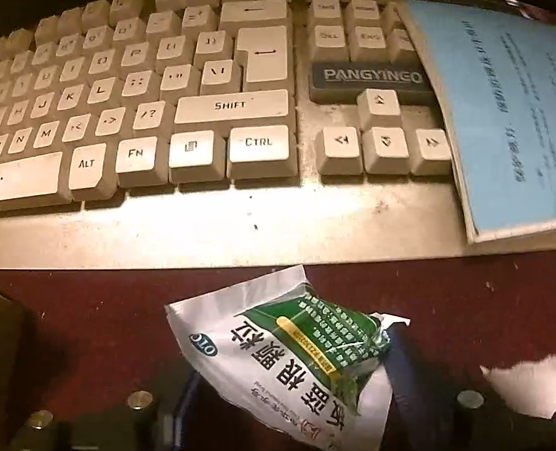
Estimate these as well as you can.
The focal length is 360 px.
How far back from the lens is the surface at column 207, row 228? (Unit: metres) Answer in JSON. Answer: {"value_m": 0.136}
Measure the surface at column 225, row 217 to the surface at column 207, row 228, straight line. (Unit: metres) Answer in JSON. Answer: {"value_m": 0.008}
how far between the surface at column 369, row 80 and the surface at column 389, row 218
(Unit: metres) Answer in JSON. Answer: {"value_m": 0.057}
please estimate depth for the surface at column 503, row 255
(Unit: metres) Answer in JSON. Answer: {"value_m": 0.127}
